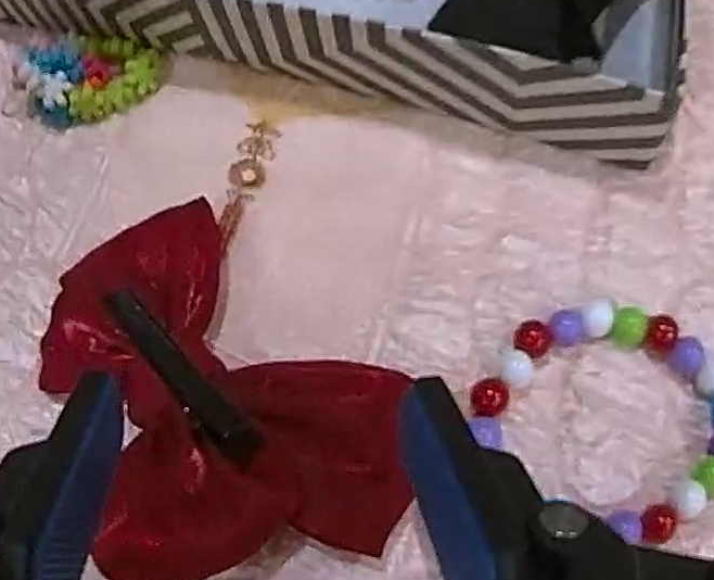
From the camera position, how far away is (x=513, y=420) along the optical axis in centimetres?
15.4

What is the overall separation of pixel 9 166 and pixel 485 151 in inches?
6.26

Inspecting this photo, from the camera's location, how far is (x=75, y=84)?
0.688 feet

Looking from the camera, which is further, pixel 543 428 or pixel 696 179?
pixel 696 179

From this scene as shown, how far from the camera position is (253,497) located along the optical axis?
132 millimetres

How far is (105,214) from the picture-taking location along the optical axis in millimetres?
193

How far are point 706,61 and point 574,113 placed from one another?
73mm

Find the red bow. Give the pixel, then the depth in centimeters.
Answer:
[221, 411], 13.9 centimeters

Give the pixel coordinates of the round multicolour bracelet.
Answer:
(612, 421)

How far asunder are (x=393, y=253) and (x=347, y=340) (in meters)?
0.027

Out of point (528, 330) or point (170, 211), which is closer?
point (528, 330)

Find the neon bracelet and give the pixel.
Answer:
(91, 79)

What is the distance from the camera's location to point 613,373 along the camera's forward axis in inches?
6.18

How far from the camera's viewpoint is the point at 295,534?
5.70 inches

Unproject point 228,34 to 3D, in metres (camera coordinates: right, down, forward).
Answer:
(-0.039, -0.080, 0.195)

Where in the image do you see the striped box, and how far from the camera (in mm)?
(287, 41), 187 mm

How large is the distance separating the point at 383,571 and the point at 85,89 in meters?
0.176

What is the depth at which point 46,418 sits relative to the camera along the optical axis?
0.164 m

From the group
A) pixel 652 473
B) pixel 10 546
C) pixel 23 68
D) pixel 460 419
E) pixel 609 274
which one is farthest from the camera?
pixel 23 68

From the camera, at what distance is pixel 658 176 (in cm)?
18.1

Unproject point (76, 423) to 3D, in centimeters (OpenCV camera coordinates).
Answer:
(-4.3, 2.2, 9.7)
